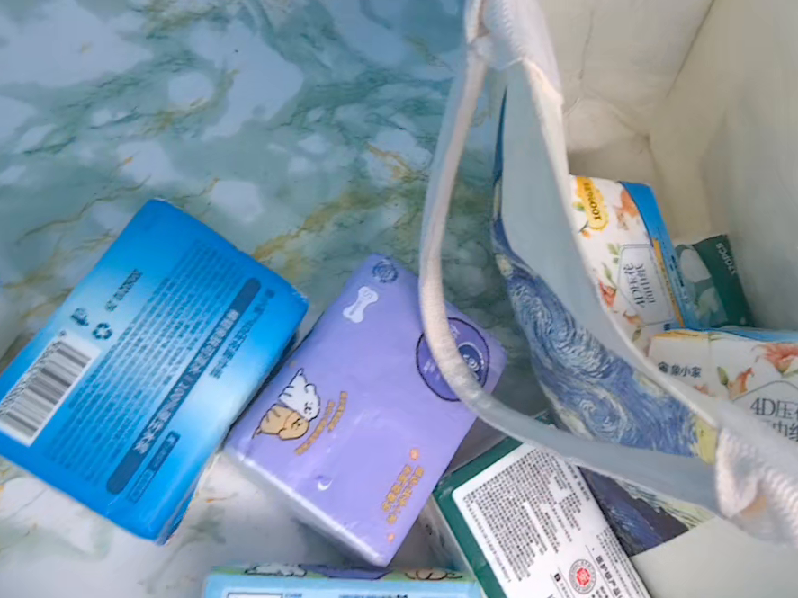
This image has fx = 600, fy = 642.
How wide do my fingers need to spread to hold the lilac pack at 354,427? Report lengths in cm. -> 9.7 cm
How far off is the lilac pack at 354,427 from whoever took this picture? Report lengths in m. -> 0.302 m
